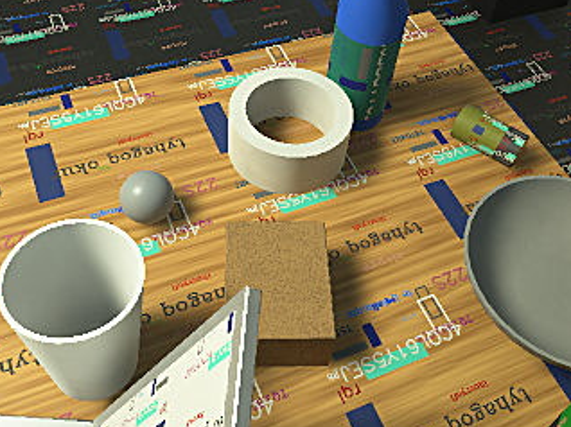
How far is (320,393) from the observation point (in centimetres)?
49.9

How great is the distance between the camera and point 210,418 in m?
0.308

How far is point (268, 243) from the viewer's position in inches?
20.24

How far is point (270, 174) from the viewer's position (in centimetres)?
57.8

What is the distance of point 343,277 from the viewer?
1.816 ft

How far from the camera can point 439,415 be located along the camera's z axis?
0.496 meters
